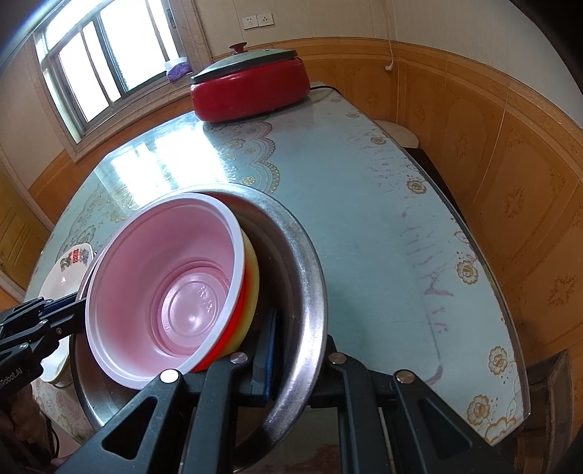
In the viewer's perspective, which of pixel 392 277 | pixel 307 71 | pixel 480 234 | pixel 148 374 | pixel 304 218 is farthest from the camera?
pixel 307 71

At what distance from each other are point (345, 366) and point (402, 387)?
2.4 cm

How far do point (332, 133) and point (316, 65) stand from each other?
1167 mm

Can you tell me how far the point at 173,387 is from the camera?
0.200 feet

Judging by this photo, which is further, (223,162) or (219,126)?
(219,126)

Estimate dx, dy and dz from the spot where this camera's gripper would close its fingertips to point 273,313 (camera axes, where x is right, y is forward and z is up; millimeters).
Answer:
(-8, -23, 9)

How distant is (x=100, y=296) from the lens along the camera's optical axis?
0.120m

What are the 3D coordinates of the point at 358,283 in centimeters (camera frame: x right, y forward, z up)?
(6.3, 19.1, -2.5)

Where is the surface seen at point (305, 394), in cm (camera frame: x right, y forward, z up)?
(0.6, 6.9, -5.0)

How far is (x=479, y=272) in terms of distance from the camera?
167mm

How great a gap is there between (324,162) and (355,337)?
0.835 ft

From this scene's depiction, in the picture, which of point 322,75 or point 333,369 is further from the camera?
point 322,75

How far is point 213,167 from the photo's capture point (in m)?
0.365

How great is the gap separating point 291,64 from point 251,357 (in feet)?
1.996

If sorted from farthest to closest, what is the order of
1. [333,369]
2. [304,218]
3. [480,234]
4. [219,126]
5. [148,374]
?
1. [480,234]
2. [219,126]
3. [304,218]
4. [148,374]
5. [333,369]

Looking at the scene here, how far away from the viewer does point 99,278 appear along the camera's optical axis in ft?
0.405

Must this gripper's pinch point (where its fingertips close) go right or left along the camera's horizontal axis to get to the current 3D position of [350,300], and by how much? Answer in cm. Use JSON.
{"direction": "right", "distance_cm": 5.3}

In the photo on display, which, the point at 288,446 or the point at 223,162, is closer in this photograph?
the point at 288,446

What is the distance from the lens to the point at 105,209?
1.285 feet

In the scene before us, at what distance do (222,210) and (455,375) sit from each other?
0.213 m

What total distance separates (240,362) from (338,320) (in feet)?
0.380

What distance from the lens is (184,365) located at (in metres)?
0.076

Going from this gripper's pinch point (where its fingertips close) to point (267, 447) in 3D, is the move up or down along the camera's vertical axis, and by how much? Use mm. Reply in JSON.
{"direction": "down", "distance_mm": 31}

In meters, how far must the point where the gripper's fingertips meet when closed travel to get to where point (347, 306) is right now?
0.072

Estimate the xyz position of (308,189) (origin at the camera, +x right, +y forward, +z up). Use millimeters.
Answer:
(28, 282, 86)

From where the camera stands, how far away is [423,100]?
3.105ft

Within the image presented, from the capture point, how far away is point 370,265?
199 millimetres
